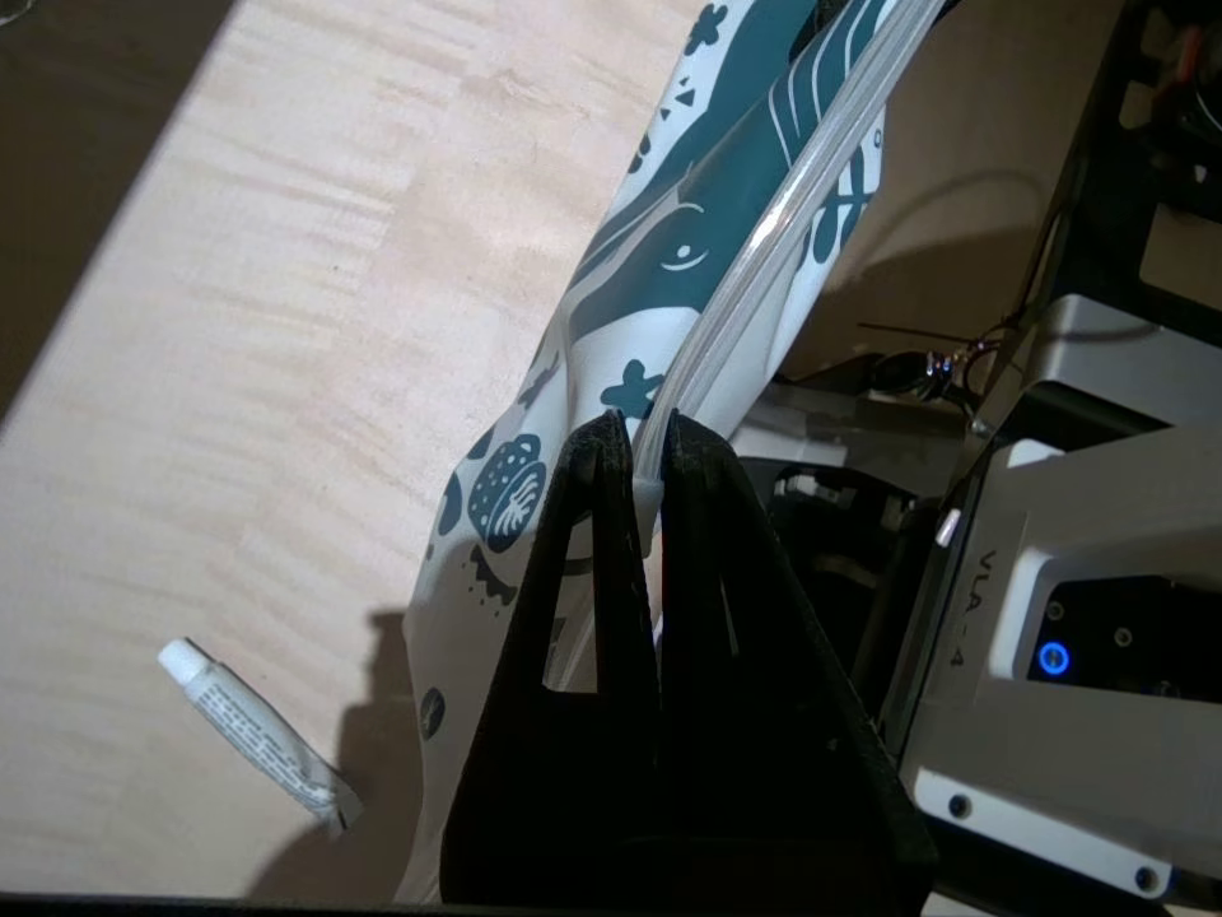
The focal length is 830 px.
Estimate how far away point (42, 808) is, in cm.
23.3
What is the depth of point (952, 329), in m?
1.08
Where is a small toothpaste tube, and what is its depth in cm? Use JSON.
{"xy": [245, 717], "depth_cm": 23.2}
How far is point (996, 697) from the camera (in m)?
0.36
